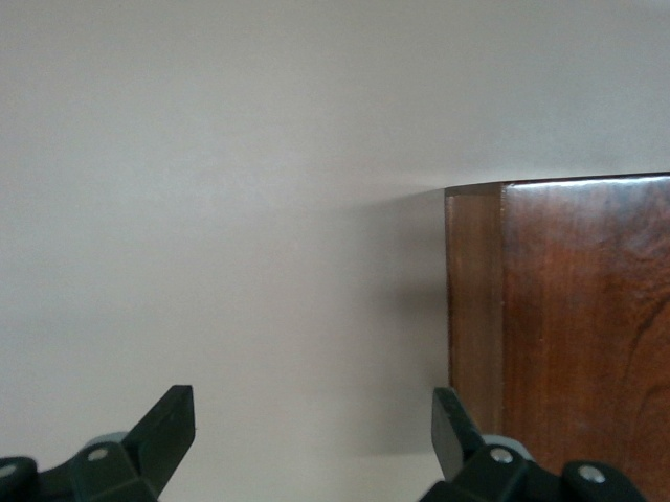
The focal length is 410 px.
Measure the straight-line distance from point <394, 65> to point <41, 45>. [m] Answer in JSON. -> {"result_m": 0.488}
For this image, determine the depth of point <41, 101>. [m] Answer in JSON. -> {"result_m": 0.567}
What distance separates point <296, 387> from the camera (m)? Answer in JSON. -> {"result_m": 0.619}
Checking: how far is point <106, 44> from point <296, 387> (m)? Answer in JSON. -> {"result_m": 0.561}
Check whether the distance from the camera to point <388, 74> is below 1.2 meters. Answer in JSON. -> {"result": true}
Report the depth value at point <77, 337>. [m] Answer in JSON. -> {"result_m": 0.612}
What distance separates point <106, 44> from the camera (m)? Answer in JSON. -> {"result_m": 0.556}
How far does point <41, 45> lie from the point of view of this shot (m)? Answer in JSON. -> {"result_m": 0.558}
